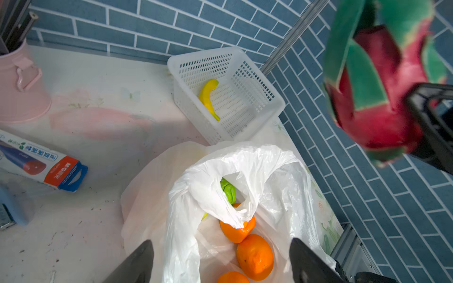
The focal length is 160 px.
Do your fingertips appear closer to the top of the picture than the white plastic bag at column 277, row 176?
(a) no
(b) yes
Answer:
a
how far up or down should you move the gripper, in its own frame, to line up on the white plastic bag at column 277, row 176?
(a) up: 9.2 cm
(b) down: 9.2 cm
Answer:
b
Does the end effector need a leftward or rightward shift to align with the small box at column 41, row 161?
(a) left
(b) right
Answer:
a
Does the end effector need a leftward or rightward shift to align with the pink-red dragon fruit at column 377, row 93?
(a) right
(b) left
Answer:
a
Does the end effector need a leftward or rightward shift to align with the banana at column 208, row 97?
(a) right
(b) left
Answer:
b
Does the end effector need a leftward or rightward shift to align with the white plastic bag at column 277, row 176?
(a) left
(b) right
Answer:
b
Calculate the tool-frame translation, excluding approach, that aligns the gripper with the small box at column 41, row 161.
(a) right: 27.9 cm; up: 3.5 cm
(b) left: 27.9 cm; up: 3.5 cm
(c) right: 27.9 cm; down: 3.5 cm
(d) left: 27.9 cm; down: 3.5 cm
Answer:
d
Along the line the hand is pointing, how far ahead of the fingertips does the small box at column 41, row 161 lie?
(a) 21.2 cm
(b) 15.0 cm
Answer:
b
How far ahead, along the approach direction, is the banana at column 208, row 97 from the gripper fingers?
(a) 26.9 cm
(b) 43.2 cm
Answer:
b
